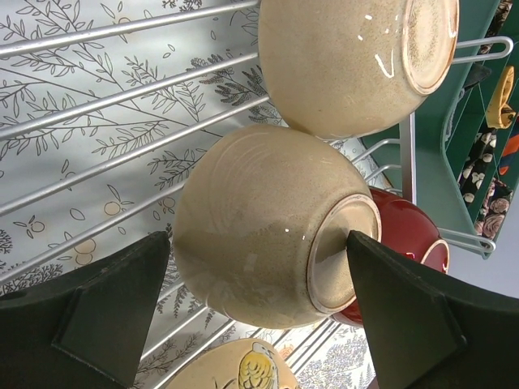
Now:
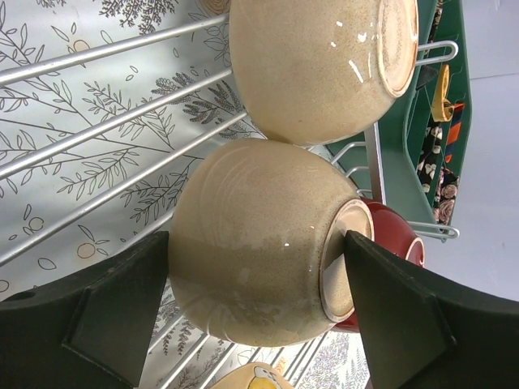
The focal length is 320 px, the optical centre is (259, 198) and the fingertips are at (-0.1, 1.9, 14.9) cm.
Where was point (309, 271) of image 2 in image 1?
[297, 258]
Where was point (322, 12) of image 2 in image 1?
[347, 1]
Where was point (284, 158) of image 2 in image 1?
[293, 147]
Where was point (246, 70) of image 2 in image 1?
[272, 56]
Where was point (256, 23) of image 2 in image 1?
[285, 9]
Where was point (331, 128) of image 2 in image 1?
[351, 121]
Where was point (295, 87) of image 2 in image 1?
[315, 75]
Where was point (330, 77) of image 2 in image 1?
[350, 67]
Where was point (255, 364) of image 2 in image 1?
[254, 340]
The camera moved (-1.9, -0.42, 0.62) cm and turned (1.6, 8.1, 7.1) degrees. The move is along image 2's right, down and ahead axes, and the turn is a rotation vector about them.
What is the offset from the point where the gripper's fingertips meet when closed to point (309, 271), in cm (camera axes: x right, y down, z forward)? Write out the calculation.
In image 1: (297, 258)
Lens distortion: small
With the camera's turn undone = (297, 258) rotated by (-1.6, -8.1, -7.1) degrees = (259, 264)
Shift in x = 259 - 309 = -50 px
Pixels from centre = 259 - 259 = 0 px
Depth = (focal length * move right - pixels from centre * move ahead) / shift = (320 * (-1.9) - 0 * 0.62) / (-50) = (-608 - 0) / (-50) = -608 / (-50) = 12.2 cm
Right of the camera = (x - centre x) * depth / focal length = (309 - 259) * 12.2 / 320 = 1.9 cm
Down from the camera = (y - centre y) * depth / focal length = (271 - 198) * 12.2 / 320 = 2.8 cm
Offset = (right, down, depth) - fingertips = (1.9, 2.8, 12.2) - (-0.1, 1.9, 14.9) = (2.0, 0.9, -2.7) cm
If I closed now, would that point be between the fingertips? maybe
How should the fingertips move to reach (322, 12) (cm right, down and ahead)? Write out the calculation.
In image 1: (347, 1)
Lens distortion: small
With the camera's turn undone = (347, 1) rotated by (-1.6, -8.1, -7.1) degrees = (276, 11)
Shift in x = 276 - 322 = -46 px
Pixels from centre = 276 - 259 = 17 px
Depth = (focal length * move right - pixels from centre * move ahead) / shift = (320 * (-1.9) - 17 * 0.62) / (-46) = (-608 - 10.54) / (-46) = -618.54 / (-46) = 13.4 cm
Right of the camera = (x - centre x) * depth / focal length = (322 - 259) * 13.4 / 320 = 2.6 cm
Down from the camera = (y - centre y) * depth / focal length = (12 - 198) * 13.4 / 320 = -7.8 cm
Offset = (right, down, depth) - fingertips = (2.6, -7.8, 13.4) - (-0.1, 1.9, 14.9) = (2.7, -9.7, -1.5) cm
If I closed now, would that point be between the fingertips? no
